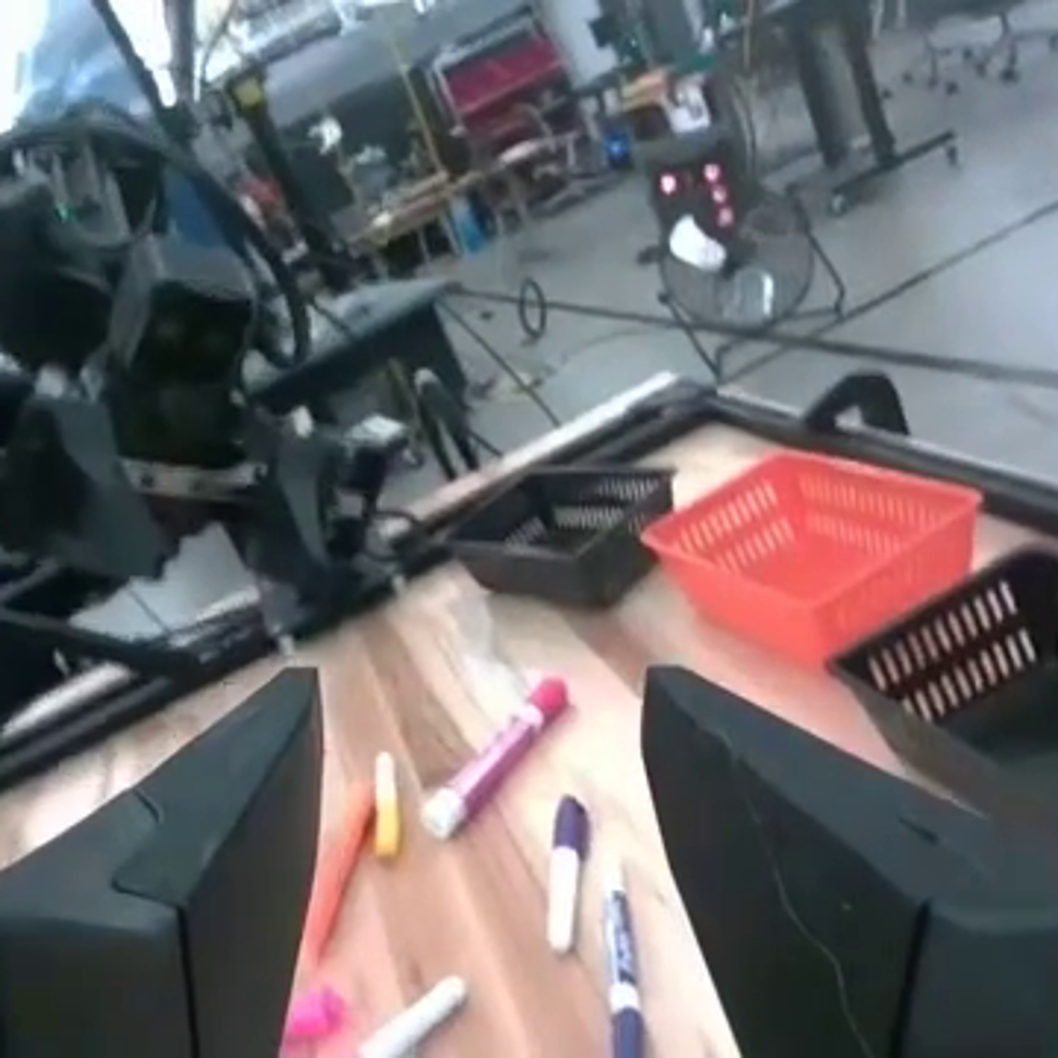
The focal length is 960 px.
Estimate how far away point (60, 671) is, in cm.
90.2
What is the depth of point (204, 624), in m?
0.88
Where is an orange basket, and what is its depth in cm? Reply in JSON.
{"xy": [821, 542], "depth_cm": 58.1}
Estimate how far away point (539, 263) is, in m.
4.76
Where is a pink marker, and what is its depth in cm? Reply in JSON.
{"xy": [456, 803], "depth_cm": 50.4}
